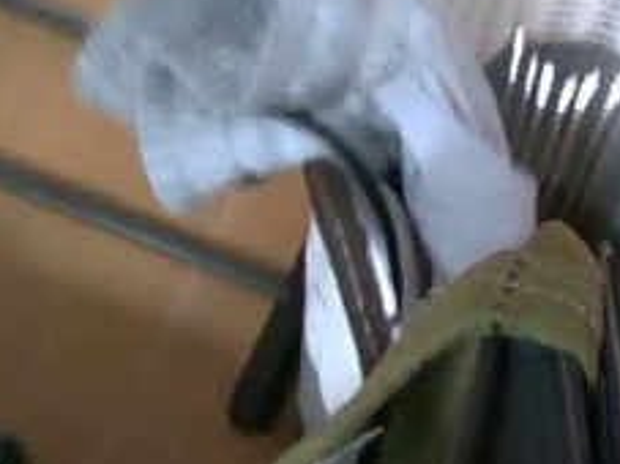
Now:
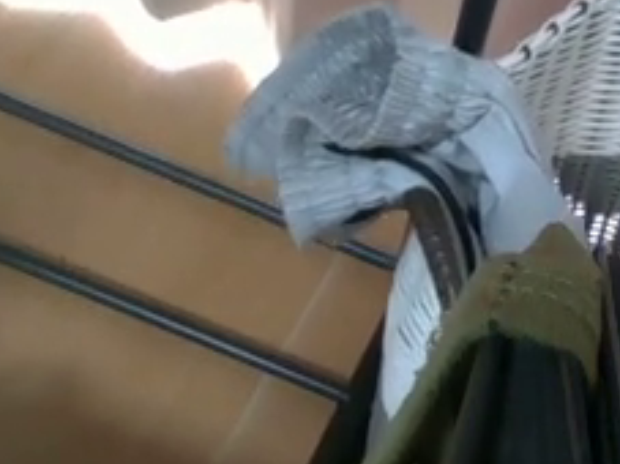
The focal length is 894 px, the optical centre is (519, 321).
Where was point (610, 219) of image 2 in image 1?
[575, 106]
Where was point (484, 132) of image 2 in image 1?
[398, 91]
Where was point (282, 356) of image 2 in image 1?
[216, 246]
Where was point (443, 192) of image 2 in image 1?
[349, 159]
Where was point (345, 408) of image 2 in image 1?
[279, 315]
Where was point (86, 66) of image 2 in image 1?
out of view
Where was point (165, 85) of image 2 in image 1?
out of view
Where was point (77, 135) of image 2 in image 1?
out of view
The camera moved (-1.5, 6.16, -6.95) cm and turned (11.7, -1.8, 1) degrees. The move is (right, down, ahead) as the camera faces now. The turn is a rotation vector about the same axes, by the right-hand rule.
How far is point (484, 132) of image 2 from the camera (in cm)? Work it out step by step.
Match in image 1: (398, 91)
Lens distortion: small
Without the rotation = (398, 91) rotated by (-11.7, 1.8, -1) degrees = (427, 281)
Disparity in y = 281 − 132 = 149 px
Pixels from centre = 281 − 321 = -40 px
Depth = (focal length × move down − pixels from centre × move ahead) ÷ disparity = (894 × 6.16 − (-40) × (-6.95)) ÷ 149 = (5507.04 − 278) ÷ 149 = 5229.04 ÷ 149 = 35.1 cm
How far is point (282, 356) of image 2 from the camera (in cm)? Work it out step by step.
Match in image 1: (216, 246)
Lens distortion: small
Without the rotation = (216, 246) rotated by (-11.7, 1.8, -1) degrees = (246, 434)
Disparity in y = 434 − 356 = 78 px
Pixels from centre = 434 − 321 = 113 px
Depth = (focal length × move down − pixels from centre × move ahead) ÷ disparity = (894 × 6.16 − 113 × (-6.95)) ÷ 78 = (5507.04 − (-785.35)) ÷ 78 = 6292.39 ÷ 78 = 80.7 cm
